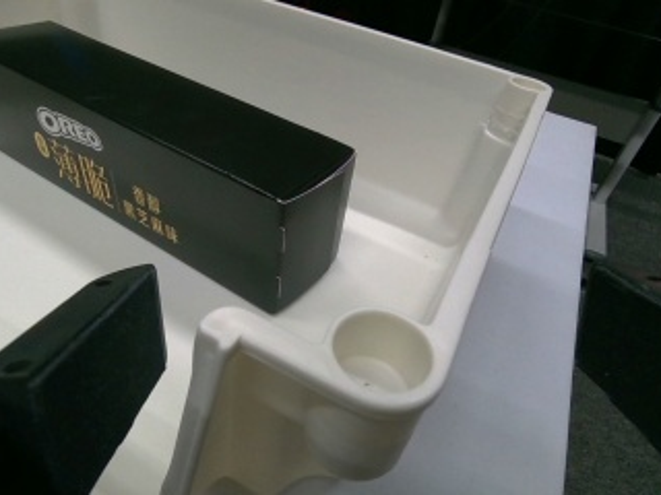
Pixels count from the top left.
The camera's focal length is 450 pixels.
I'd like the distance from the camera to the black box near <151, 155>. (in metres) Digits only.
0.161
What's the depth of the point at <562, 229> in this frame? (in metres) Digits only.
0.264
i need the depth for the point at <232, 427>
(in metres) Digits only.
0.087
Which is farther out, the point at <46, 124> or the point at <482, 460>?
point at <46, 124>
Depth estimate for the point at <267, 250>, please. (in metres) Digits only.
0.155
